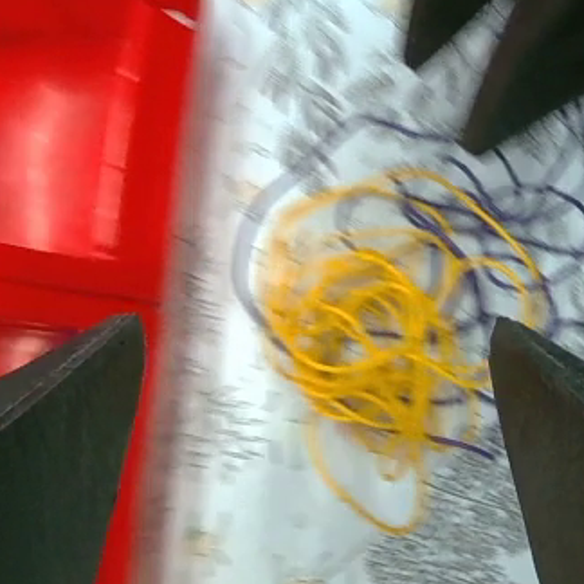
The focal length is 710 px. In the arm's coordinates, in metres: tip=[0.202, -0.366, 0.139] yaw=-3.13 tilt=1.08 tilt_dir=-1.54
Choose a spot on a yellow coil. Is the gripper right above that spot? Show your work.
Yellow coil: at (319, 296)
Going straight down, the gripper lands at: (329, 360)
Offset right in the picture ≈ -0.004 m
Offset up in the picture ≈ 0.025 m
Picture right, in the arm's axes = (cos(yaw), sin(yaw)) = (cos(-3.13), sin(-3.13)) = (-1.000, -0.012)
Picture up, in the arm's axes = (-sin(yaw), cos(yaw)) = (0.012, -1.000)
Move = offset right × picture right + offset up × picture up = -0.004 × (-1.000, -0.012) + 0.025 × (0.012, -1.000) = (0.004, -0.025) m
Goal = tip + move = (0.202, -0.366) + (0.004, -0.025) = (0.206, -0.391) m
Distance to move = √(0.004² + (-0.025)²) = 0.025 m
Lined up (within 0.02 m)? 0.025 ≥ 0.02, so no
